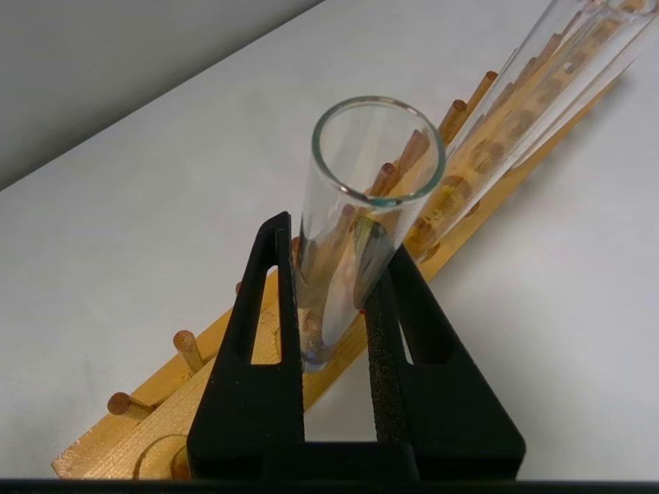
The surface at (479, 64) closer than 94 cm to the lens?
Yes.

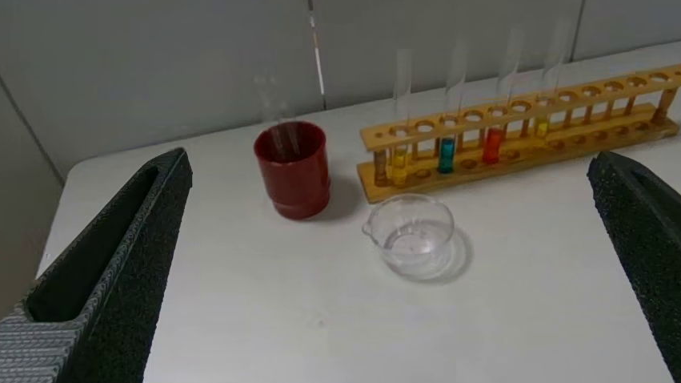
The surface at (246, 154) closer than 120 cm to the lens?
Yes.

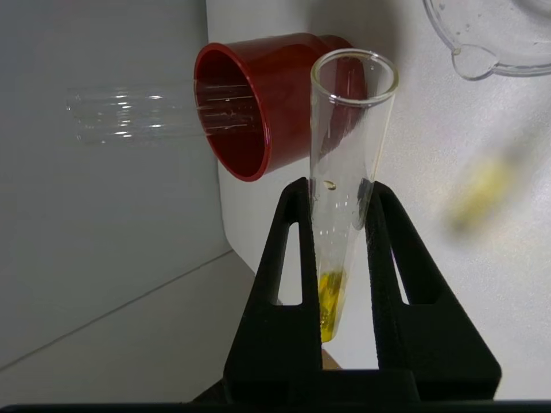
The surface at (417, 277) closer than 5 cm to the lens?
No.

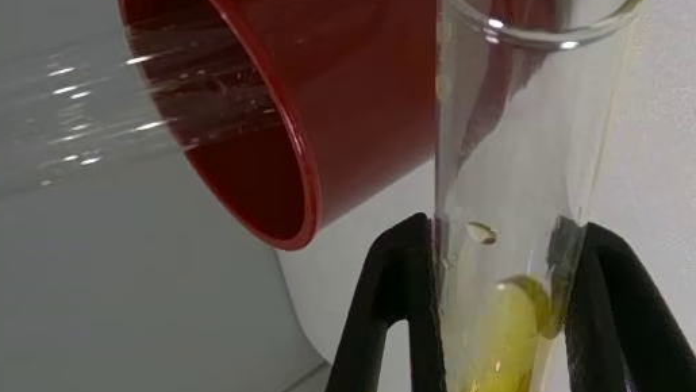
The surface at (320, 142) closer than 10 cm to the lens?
No.

